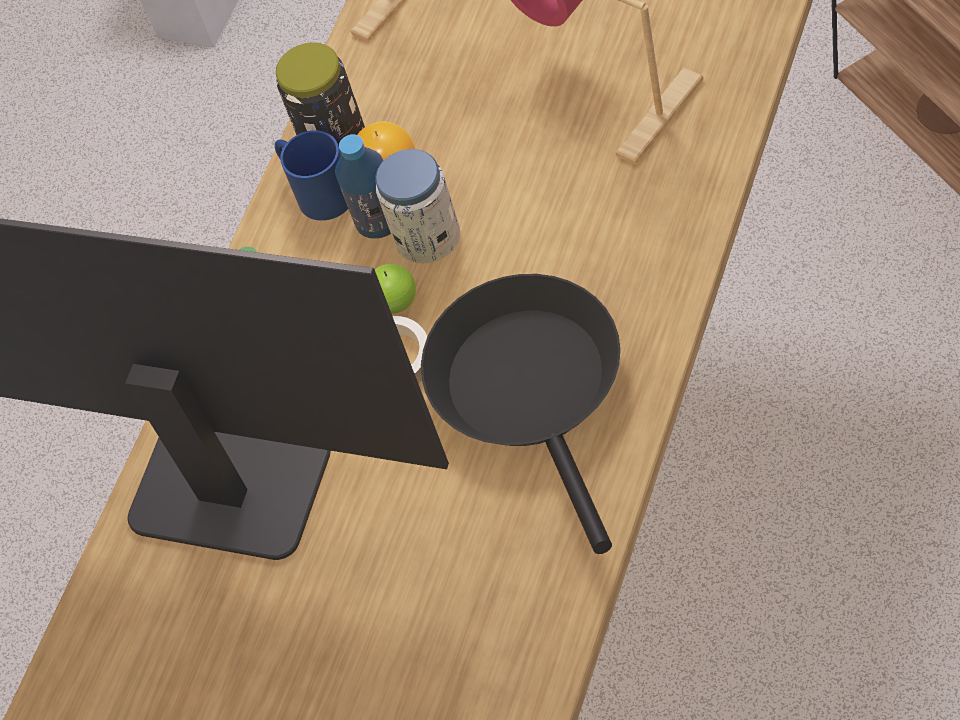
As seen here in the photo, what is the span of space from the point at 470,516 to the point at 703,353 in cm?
98.3

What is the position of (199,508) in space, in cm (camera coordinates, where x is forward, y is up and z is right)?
(228.3, -17.7, -33.4)

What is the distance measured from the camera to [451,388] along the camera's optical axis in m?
2.318

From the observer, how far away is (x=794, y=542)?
2908 millimetres

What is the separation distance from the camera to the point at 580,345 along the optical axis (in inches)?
91.31

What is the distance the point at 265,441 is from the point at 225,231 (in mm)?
1168

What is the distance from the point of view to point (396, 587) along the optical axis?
2.193 metres

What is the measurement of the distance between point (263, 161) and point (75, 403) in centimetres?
134.9

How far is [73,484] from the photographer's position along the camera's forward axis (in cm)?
319.1

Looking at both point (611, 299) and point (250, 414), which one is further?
point (611, 299)

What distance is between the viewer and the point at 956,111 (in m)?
3.058

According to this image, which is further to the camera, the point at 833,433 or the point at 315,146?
the point at 833,433

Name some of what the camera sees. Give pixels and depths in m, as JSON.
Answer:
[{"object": "pan", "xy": [525, 370], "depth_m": 2.314}, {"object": "mug", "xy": [313, 173], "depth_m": 2.523}]

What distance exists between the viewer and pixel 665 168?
2.444 metres

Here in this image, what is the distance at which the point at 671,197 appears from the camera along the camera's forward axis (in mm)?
2418

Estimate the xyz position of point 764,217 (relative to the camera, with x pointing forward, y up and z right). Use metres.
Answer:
(3.236, 0.240, 0.480)

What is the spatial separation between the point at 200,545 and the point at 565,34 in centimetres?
86.1

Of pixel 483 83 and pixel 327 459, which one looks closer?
pixel 327 459
